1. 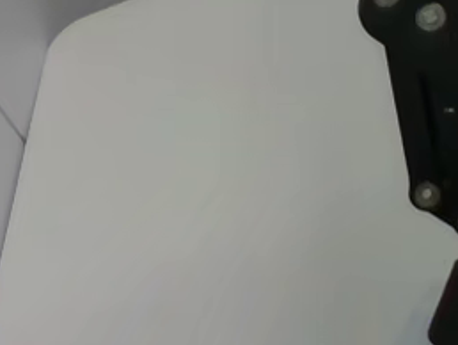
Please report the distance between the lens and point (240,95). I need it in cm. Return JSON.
{"result_cm": 29.1}

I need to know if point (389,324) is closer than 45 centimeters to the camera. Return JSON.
{"result": true}

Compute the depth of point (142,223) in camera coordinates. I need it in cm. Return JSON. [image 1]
{"result_cm": 27.5}

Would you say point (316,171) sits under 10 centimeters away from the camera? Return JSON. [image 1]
{"result": false}

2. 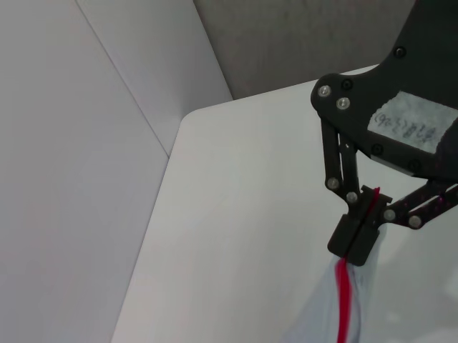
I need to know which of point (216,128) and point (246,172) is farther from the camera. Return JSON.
{"result": "point (216,128)"}

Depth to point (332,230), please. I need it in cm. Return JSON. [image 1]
{"result_cm": 24.4}

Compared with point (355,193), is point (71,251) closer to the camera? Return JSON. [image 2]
{"result": false}

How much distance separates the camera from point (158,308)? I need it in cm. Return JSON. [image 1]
{"result_cm": 25.3}

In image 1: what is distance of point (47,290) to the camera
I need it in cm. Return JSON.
{"result_cm": 27.4}

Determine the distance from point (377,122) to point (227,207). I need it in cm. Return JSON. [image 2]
{"result_cm": 15.1}

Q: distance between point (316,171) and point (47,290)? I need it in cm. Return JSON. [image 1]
{"result_cm": 7.5}

